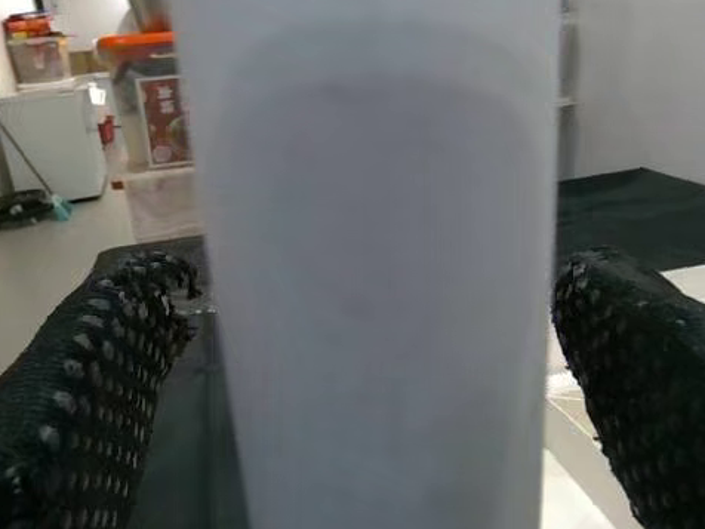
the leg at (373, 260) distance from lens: 6 cm
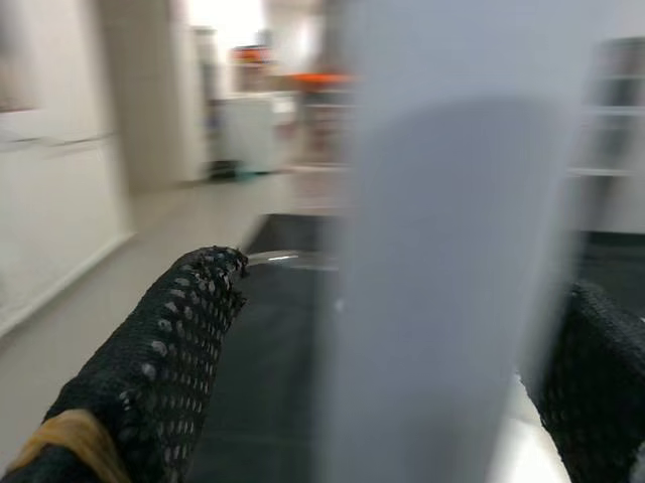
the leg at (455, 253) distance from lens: 5 cm
